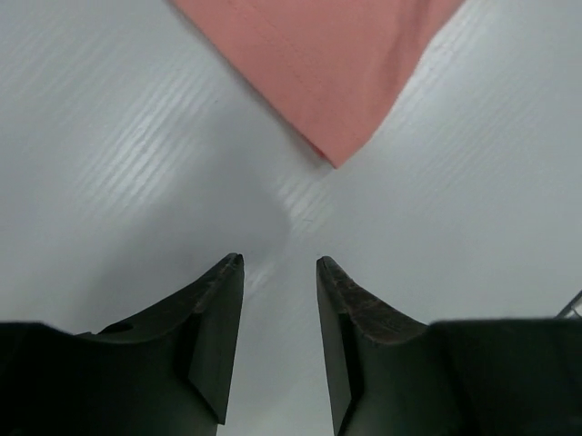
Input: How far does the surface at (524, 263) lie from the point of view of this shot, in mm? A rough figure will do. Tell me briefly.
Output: Looks like 220 millimeters.
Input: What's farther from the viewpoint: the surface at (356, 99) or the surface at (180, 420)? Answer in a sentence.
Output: I'd go with the surface at (356, 99).
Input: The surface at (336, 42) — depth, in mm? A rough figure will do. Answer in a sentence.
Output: The surface at (336, 42) sits about 163 millimeters away.
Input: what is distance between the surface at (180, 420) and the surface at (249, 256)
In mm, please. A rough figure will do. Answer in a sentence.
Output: My estimate is 105 millimeters.
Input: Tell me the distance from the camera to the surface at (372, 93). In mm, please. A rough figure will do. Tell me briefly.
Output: Approximately 171 millimeters.
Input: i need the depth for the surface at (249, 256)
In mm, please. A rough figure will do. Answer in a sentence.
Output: The surface at (249, 256) sits about 182 millimeters away.
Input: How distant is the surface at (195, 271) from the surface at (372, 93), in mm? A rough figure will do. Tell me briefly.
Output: Around 123 millimeters.
